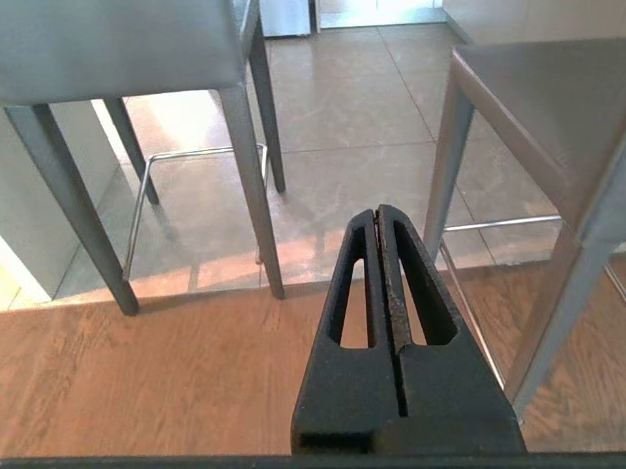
For this image, determine the depth of the spot at pixel x=156, y=189. In centimetres, please. A rough figure will do.
=> The spot at pixel x=156, y=189 sits about 137 cm away.
From the camera's viewpoint, is the spot at pixel x=26, y=124 closer in than the spot at pixel x=223, y=323? Answer yes or no.
=> yes
camera to the spot at pixel x=625, y=23 distance pls
In centimetres, please. A rough figure will do.
=> 96 cm.
How much distance separates the camera from the spot at pixel x=612, y=84? In centimetres, please. A rough figure will do.
=> Its depth is about 52 cm.
I'd like to know which is nearer the camera: the spot at pixel x=575, y=198 or the spot at pixel x=24, y=365.
=> The spot at pixel x=575, y=198 is nearer the lens.
